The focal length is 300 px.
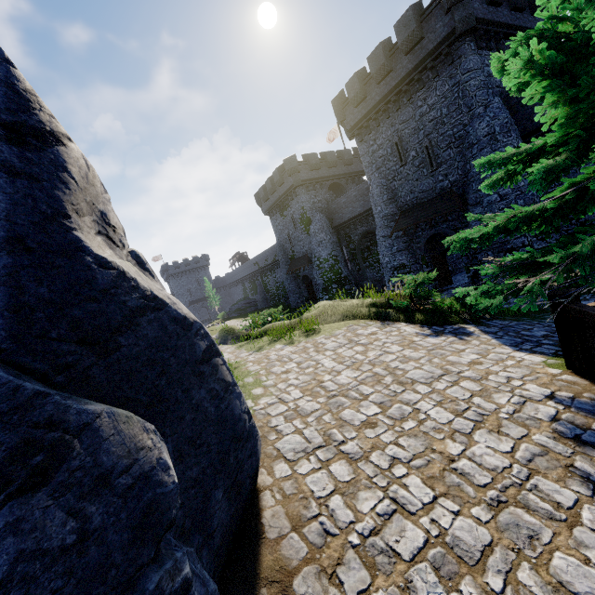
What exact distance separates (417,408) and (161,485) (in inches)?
162

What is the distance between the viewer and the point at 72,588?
47.5 inches

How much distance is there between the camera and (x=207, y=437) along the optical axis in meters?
2.46

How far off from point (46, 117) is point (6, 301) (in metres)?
1.22

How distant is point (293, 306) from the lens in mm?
41875

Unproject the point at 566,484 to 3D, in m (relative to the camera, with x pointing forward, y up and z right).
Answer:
(3.13, -1.97, 2.83)

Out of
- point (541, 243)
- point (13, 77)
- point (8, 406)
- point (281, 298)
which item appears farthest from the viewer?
point (281, 298)

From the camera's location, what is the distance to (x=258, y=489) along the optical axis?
11.9 ft

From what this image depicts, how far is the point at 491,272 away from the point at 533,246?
47.6 feet

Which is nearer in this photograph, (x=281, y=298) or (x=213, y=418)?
(x=213, y=418)

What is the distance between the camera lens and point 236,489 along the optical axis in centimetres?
296

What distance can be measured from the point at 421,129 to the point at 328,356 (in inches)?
755

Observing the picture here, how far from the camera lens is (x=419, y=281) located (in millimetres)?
9570

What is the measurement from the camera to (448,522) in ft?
9.82

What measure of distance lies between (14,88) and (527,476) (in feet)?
18.0

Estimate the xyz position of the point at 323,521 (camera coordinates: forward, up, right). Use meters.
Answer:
(3.18, -2.39, 0.28)

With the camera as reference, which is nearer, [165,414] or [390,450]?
[165,414]

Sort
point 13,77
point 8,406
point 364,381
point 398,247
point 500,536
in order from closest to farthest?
point 8,406 → point 13,77 → point 500,536 → point 364,381 → point 398,247

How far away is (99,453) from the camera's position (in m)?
1.49

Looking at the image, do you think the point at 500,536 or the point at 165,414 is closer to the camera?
the point at 165,414

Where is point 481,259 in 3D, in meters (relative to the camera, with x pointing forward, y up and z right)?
(18.19, 2.30, 11.23)

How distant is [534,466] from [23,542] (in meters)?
4.49

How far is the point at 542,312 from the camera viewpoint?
11172 millimetres
